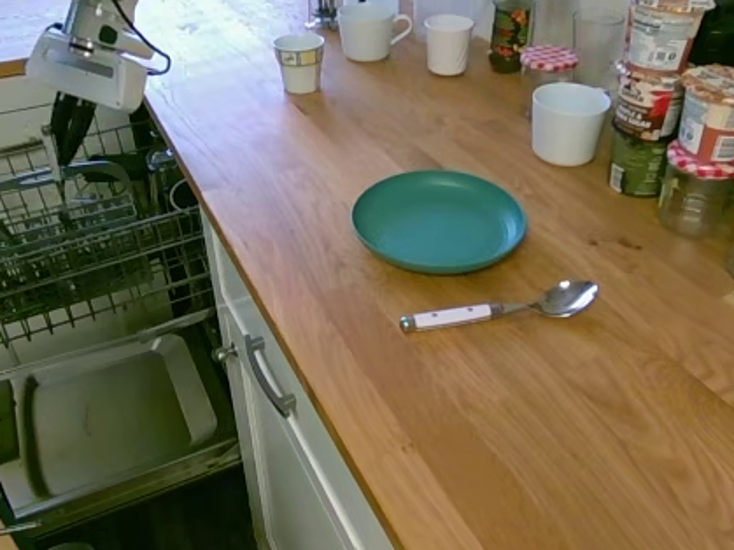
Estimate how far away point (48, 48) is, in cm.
98.8
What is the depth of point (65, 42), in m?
0.97
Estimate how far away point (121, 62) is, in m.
0.91
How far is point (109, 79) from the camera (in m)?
0.93
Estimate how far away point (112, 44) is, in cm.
91.2
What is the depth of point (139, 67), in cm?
93.7
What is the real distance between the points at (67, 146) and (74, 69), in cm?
10.9
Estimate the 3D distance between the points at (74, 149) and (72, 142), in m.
0.01
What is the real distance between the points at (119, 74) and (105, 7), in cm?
9.9
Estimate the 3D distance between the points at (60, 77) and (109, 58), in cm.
9.8
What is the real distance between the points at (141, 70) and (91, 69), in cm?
7.2
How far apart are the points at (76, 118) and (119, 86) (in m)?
0.10
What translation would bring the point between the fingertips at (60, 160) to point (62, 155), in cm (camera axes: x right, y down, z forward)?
1.0, -0.7, -1.6
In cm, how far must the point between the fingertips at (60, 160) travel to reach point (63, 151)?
2.4
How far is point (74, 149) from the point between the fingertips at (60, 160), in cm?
2.7
